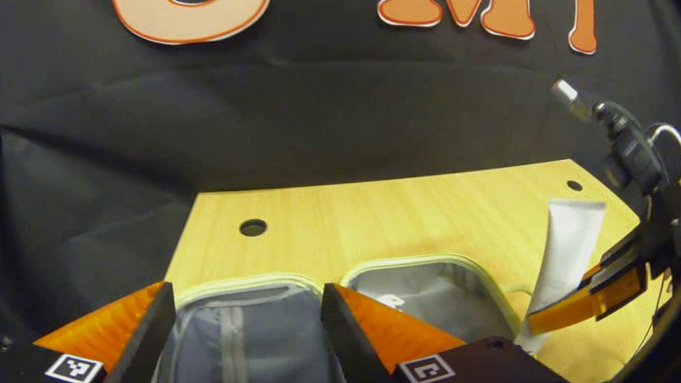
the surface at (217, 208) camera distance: 67.8 centimetres
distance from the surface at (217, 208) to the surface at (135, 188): 21.0 centimetres
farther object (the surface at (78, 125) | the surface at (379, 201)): The surface at (379, 201)
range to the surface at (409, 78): 55.3 centimetres
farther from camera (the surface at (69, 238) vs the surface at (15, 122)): The surface at (69, 238)
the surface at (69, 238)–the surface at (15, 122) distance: 35.7 centimetres
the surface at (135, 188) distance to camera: 62.0 centimetres
